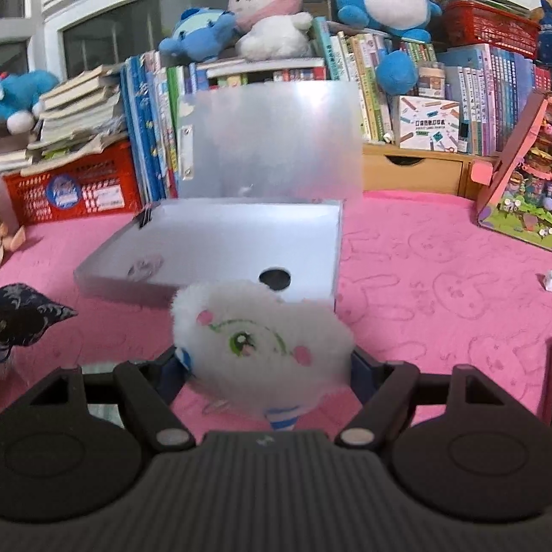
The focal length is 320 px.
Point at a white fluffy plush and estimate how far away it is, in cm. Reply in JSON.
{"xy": [262, 336], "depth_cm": 11.6}
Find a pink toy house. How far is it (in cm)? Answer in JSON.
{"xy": [533, 191], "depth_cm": 34.6}
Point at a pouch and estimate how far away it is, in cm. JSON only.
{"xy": [18, 297], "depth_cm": 18.8}
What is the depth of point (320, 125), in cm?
47.5
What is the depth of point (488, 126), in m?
0.446
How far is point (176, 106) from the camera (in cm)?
50.5
